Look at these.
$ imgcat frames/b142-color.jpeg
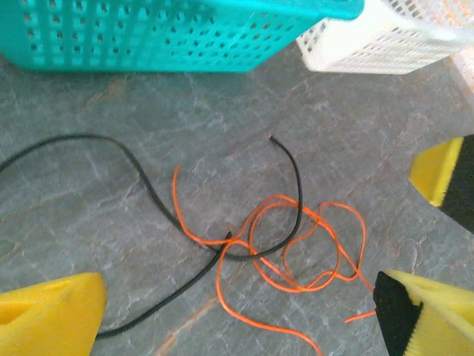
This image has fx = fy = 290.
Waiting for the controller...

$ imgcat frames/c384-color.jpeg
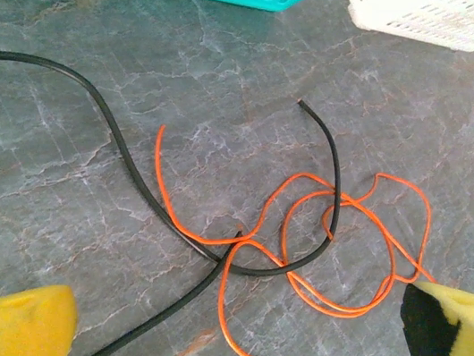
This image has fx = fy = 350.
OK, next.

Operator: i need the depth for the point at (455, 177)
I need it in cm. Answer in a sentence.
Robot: The camera sees the point at (455, 177) at a depth of 29.4 cm.
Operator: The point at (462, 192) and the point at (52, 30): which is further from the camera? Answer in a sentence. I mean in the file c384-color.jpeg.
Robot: Between the point at (52, 30) and the point at (462, 192), the one that lies farther from the camera is the point at (462, 192).
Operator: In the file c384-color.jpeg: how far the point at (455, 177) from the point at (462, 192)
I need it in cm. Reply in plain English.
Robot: Straight-line distance, the point at (455, 177) to the point at (462, 192): 1.3 cm.
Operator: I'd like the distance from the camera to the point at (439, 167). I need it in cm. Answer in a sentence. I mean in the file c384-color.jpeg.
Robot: The point at (439, 167) sits 28.5 cm from the camera.
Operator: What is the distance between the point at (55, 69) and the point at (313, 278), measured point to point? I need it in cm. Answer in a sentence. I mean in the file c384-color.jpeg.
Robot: The straight-line distance between the point at (55, 69) and the point at (313, 278) is 15.9 cm.
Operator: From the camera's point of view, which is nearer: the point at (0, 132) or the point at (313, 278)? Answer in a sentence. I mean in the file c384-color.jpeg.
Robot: Of the point at (0, 132) and the point at (313, 278), nearest the camera position is the point at (0, 132).
